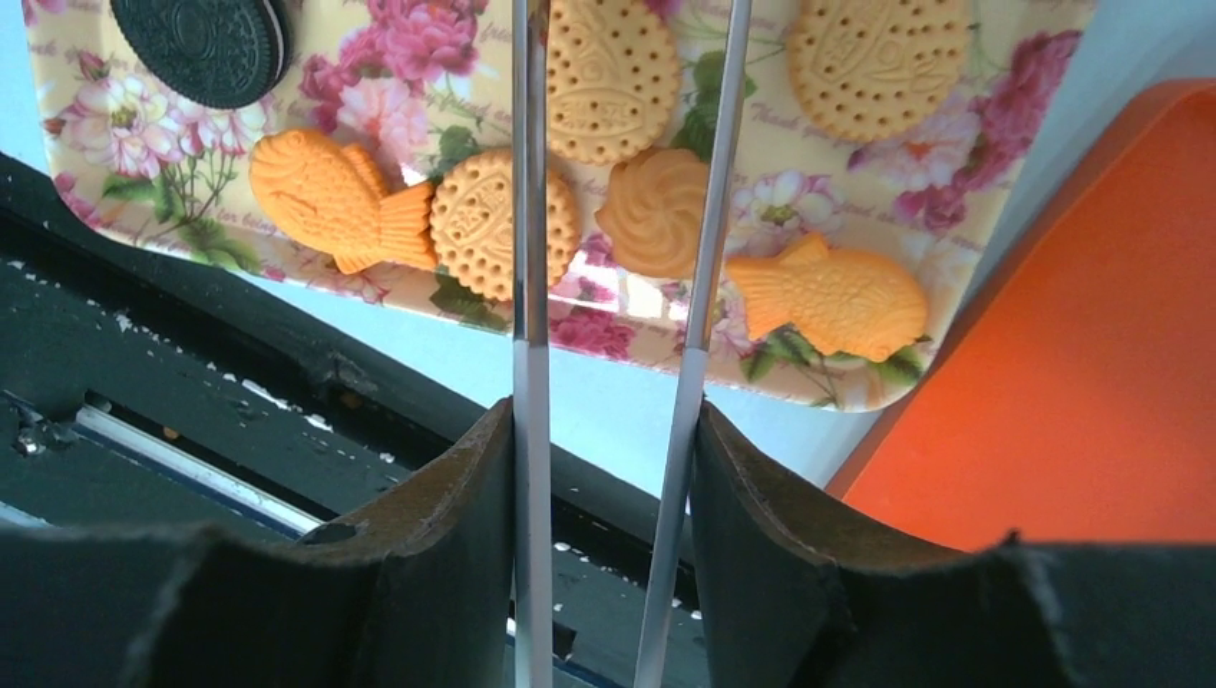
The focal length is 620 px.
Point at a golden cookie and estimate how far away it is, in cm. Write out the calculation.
Location: (875, 50)
Edges: (790, 70), (961, 70)
Apparent span = 961 - 790 = 171 px
True span: about 4.6 cm
Distance = focal length * true span / apparent span = 620 * 4.6 / 171 = 16.7 cm
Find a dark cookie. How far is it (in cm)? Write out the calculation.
Location: (212, 43)
Edges: (136, 54), (288, 54)
Apparent span = 288 - 136 = 152 px
True span: about 4.4 cm
Distance = focal length * true span / apparent span = 620 * 4.4 / 152 = 17.9 cm
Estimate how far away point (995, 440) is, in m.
0.224
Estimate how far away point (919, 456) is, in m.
0.229
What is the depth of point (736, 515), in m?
0.094
